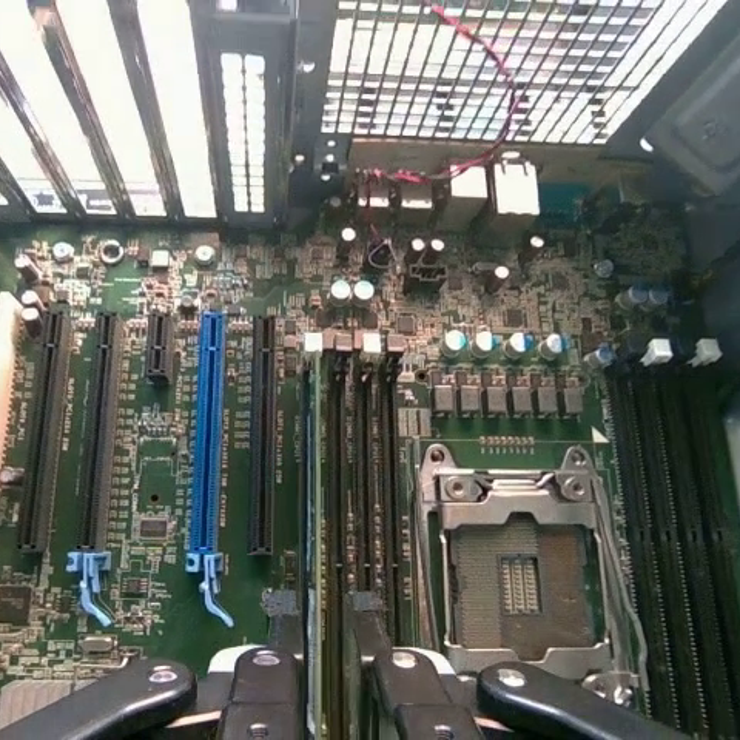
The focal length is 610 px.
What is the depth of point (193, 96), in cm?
18.5
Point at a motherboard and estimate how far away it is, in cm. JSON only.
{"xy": [211, 427], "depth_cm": 23.0}
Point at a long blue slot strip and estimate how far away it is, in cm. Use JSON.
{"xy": [205, 561], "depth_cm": 21.1}
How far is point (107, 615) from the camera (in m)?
0.216
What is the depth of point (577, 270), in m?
0.263
